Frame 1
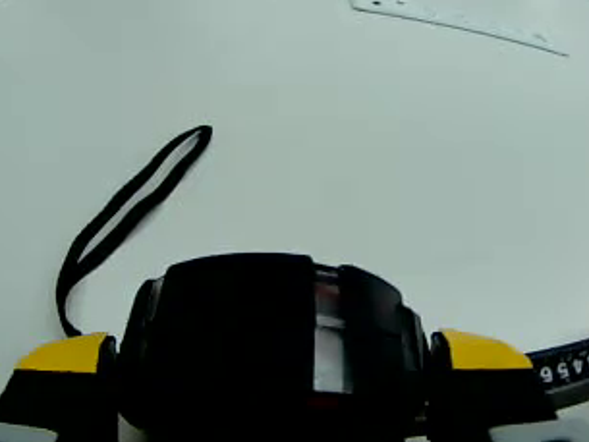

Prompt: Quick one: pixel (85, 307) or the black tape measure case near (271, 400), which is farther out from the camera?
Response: pixel (85, 307)

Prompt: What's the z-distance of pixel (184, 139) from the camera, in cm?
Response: 22.4

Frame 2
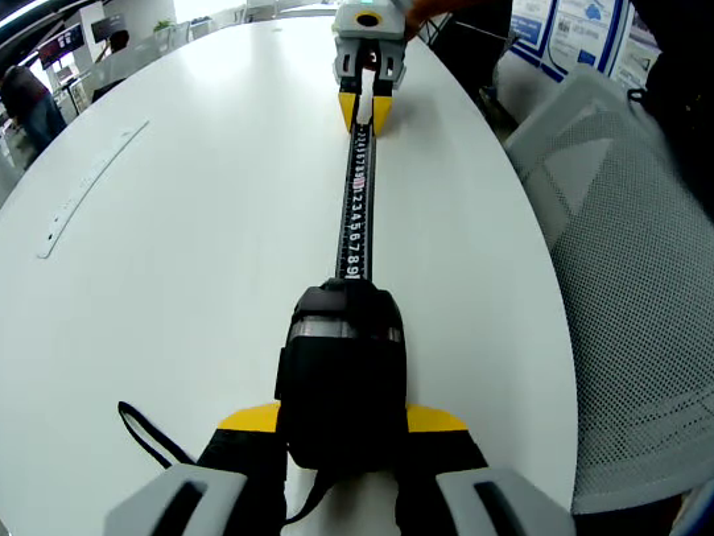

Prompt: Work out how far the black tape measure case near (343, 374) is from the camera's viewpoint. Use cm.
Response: 8.3

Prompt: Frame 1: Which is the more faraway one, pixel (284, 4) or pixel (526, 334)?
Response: pixel (284, 4)

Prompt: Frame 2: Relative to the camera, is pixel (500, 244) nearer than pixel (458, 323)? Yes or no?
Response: no

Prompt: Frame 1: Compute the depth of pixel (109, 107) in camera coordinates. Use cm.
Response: 24.3

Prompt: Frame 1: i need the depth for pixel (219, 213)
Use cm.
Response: 20.1

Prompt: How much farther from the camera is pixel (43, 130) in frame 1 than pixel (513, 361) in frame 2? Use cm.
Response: 5.3

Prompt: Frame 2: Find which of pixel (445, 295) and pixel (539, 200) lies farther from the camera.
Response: pixel (539, 200)

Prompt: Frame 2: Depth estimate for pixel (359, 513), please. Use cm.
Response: 11.2

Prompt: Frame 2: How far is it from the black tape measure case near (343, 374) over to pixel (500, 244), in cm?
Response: 20.2

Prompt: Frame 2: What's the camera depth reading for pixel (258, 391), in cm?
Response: 14.8

